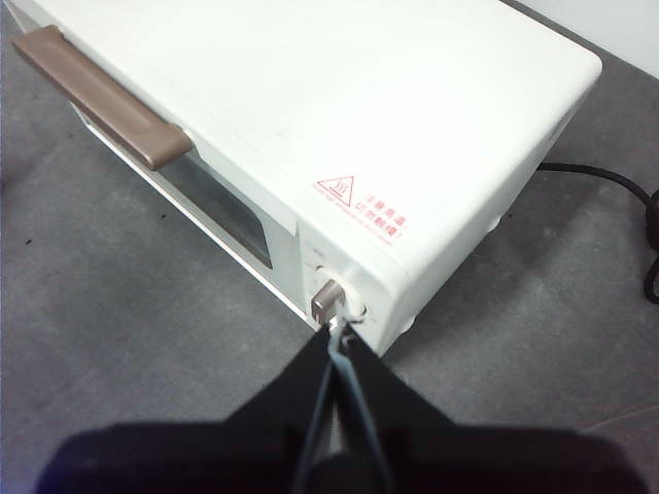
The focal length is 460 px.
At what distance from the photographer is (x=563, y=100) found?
262 mm

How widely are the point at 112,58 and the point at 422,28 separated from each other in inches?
7.09

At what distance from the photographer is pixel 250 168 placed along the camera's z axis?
233 millimetres

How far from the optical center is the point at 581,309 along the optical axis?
1.389 ft

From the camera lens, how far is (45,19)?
286 millimetres

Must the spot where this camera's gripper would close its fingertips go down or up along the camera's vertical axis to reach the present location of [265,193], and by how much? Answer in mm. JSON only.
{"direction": "up", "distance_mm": 52}

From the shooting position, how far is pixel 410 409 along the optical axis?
0.275 ft

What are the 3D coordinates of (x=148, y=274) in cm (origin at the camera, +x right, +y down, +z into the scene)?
(-17.0, 2.6, 41.9)

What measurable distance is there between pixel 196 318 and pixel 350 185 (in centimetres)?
23.6

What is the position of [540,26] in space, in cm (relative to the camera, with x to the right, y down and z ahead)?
(12.4, -13.5, 28.7)

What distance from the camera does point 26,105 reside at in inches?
19.68

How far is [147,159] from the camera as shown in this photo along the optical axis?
247 mm

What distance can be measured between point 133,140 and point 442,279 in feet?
0.738

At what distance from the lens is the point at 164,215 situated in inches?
17.61

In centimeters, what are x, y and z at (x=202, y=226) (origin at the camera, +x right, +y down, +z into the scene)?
(-11.9, -1.6, 40.9)

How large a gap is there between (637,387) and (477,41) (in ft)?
1.040

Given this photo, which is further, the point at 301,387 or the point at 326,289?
the point at 326,289

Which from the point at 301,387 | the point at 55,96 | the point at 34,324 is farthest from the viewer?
the point at 55,96

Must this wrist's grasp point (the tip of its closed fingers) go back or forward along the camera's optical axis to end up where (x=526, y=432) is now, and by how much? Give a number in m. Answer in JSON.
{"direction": "back", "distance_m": 0.076}

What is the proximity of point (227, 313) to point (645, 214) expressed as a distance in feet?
1.392

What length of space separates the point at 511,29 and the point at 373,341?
0.680ft

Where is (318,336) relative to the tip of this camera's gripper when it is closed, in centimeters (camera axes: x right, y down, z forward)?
(-0.5, -0.3, -1.7)

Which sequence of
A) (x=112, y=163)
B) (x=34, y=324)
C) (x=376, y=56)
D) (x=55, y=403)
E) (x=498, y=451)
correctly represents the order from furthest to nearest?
1. (x=112, y=163)
2. (x=34, y=324)
3. (x=55, y=403)
4. (x=376, y=56)
5. (x=498, y=451)

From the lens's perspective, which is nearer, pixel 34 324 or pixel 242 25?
pixel 242 25

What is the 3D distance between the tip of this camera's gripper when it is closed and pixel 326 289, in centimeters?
11.2

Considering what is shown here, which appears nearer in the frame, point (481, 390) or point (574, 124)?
point (481, 390)

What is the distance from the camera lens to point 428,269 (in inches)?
8.59
